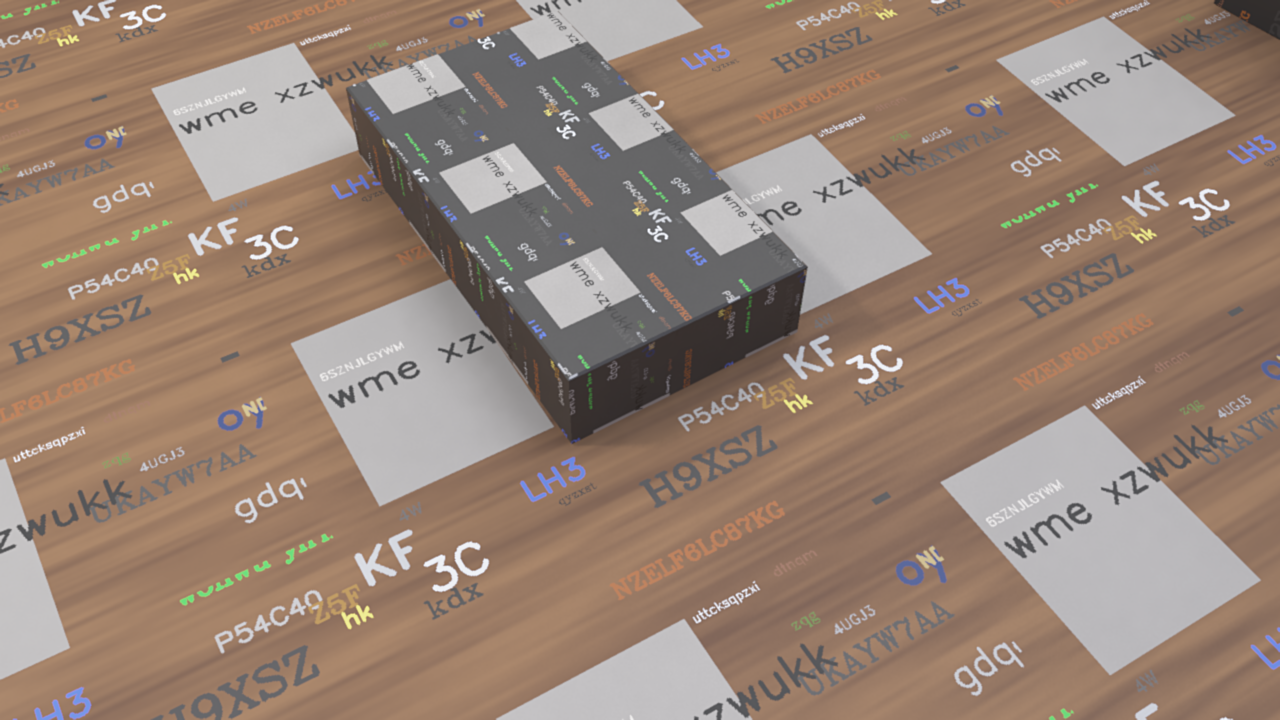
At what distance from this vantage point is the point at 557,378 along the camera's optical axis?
420 millimetres

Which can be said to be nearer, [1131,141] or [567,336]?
[567,336]

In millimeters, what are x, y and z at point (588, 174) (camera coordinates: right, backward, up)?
(-19, -471, 67)

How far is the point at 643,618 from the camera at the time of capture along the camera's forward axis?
15.63 inches

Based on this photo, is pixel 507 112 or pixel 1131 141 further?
pixel 1131 141

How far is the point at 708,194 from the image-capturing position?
46.5 cm

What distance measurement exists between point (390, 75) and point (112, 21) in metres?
0.166

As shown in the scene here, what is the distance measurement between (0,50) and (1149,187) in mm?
493

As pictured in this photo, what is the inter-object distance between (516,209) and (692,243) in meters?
0.064

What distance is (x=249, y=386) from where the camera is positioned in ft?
1.484

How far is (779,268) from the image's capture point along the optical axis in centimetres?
44.2

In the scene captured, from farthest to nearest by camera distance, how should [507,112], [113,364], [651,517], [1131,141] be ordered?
[1131,141] → [507,112] → [113,364] → [651,517]

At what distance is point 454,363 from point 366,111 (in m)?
0.107

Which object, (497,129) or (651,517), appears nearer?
(651,517)

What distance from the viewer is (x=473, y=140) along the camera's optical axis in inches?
18.96

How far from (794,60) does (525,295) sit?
0.207 meters

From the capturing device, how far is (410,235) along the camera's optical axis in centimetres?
50.0

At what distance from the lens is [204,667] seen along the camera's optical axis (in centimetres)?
38.5

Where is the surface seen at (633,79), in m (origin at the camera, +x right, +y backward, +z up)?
(-0.003, -0.562, 0.122)

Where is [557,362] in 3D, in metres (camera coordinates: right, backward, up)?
(-0.026, -0.415, -0.001)

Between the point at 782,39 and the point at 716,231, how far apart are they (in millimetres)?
166

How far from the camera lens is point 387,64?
56.6 centimetres

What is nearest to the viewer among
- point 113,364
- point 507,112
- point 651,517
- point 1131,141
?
point 651,517
